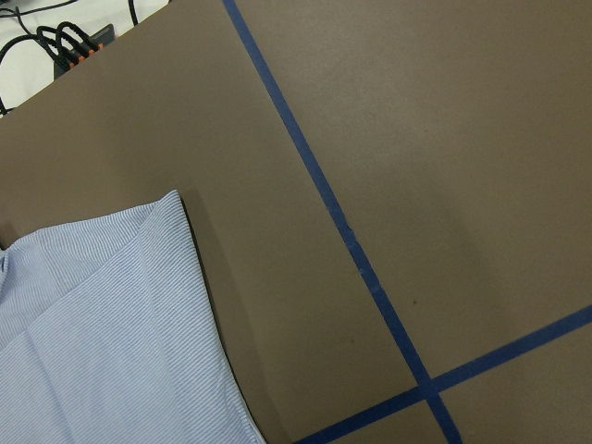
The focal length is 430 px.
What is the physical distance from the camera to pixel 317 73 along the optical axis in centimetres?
36.1

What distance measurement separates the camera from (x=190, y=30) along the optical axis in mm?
399

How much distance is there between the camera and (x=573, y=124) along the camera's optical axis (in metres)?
0.307

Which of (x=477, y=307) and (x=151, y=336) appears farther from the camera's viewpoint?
(x=151, y=336)

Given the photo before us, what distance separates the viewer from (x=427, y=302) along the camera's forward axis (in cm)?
31.3

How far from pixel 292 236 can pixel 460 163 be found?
0.460ft

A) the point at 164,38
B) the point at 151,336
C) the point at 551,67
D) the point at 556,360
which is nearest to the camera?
the point at 556,360

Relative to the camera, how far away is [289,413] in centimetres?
32.5

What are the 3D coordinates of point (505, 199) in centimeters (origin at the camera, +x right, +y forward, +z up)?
(15.2, 31.1, 1.5)

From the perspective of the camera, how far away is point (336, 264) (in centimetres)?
33.4

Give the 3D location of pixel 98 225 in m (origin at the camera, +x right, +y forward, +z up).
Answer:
(-0.181, 0.391, -0.004)

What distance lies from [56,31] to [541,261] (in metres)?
0.517

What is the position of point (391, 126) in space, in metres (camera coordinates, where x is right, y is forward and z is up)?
(0.075, 0.339, 0.075)

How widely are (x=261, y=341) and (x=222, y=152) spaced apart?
0.163 m

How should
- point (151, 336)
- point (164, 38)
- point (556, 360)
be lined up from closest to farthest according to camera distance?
point (556, 360), point (151, 336), point (164, 38)

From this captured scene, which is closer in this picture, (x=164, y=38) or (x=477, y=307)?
(x=477, y=307)

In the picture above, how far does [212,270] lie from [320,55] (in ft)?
0.669

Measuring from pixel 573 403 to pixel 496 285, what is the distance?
8.9 cm

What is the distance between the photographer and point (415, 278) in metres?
0.318

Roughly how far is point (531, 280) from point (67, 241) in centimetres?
38.9

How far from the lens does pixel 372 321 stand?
12.64 inches

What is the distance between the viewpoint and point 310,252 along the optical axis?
0.340 metres

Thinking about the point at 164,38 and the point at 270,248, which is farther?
the point at 164,38
